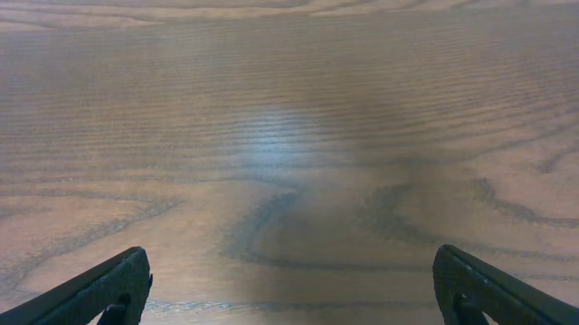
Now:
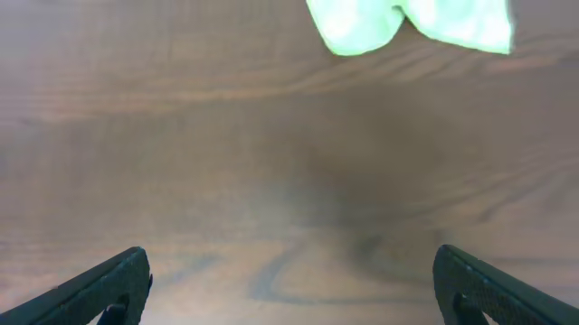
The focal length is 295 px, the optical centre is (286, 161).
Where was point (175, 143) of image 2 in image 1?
[143, 64]
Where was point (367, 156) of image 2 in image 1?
[388, 90]
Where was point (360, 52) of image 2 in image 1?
out of view
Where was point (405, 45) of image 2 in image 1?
out of view
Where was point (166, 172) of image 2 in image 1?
[126, 96]
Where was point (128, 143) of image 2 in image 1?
[82, 60]
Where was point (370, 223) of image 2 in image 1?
[391, 168]
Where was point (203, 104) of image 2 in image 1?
[182, 22]
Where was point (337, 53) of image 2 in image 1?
out of view
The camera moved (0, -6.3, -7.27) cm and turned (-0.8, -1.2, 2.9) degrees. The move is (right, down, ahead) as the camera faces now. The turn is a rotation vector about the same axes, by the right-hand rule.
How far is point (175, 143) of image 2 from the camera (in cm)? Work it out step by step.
Same point in image 1: (143, 64)
Lens distortion: small
Corrected for the turn = (143, 64) rotated by (0.8, 1.2, -2.9) degrees = (145, 68)
Parallax in y = 68 − 143 = -75 px
Pixels from centre = 68 − 161 = -93 px
Depth = (focal length × move down − pixels from centre × move ahead) ÷ parallax = (295 × (-6.3) − (-93) × (-7.27)) ÷ (-75) = (-1858.5 − 676.11) ÷ (-75) = -2534.61 ÷ (-75) = 33.8 cm
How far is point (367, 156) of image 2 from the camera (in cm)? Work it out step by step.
Same point in image 1: (388, 90)
Lens distortion: small
Corrected for the turn = (388, 90) rotated by (0.8, 1.2, -2.9) degrees = (391, 80)
Parallax in y = 80 − 156 = -76 px
Pixels from centre = 80 − 161 = -81 px
Depth = (focal length × move down − pixels from centre × move ahead) ÷ parallax = (295 × (-6.3) − (-81) × (-7.27)) ÷ (-76) = (-1858.5 − 588.87) ÷ (-76) = -2447.37 ÷ (-76) = 32.2 cm
